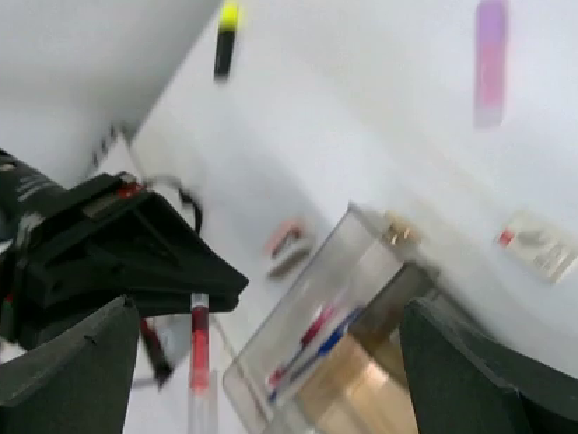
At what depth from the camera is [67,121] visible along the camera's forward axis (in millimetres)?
907

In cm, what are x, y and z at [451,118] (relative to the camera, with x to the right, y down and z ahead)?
(15.0, -9.1, 51.4)

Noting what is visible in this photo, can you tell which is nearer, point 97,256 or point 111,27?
point 97,256

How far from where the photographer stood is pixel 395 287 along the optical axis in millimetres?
450

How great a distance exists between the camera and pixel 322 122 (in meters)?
0.62

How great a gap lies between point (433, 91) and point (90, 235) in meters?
0.37

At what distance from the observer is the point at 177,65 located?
930mm

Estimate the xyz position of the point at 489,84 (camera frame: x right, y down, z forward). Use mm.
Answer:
(177, -117, 491)

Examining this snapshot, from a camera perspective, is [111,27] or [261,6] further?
[111,27]

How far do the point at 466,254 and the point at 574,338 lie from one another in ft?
0.35

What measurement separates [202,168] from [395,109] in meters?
0.30

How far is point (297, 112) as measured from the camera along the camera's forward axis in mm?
648

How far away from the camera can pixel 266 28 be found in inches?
28.32

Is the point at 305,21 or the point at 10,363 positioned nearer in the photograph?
the point at 10,363

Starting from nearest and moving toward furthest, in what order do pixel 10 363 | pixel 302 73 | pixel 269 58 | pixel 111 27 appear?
pixel 10 363
pixel 302 73
pixel 269 58
pixel 111 27

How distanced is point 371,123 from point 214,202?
242 mm

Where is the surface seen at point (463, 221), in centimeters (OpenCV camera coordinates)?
(15.3, 0.4, 48.3)

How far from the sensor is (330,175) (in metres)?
0.59

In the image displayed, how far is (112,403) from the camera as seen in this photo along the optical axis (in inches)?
4.81

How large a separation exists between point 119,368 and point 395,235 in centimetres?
37.8

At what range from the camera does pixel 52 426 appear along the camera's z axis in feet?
0.29

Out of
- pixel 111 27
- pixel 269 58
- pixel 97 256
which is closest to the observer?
pixel 97 256

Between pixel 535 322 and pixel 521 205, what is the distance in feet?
0.31
